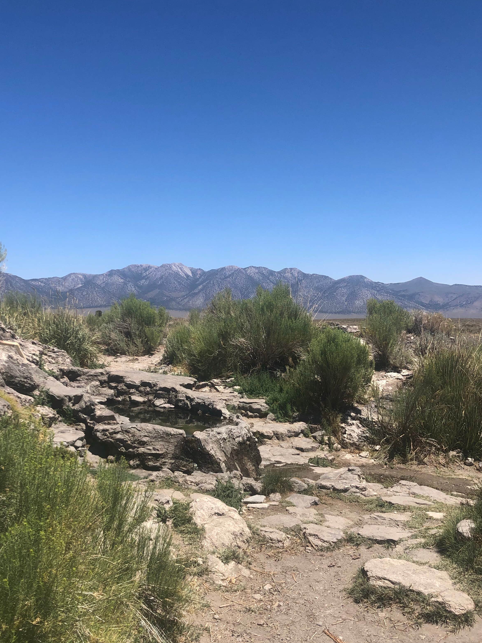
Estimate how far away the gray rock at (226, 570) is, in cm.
386.3
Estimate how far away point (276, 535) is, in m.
4.551
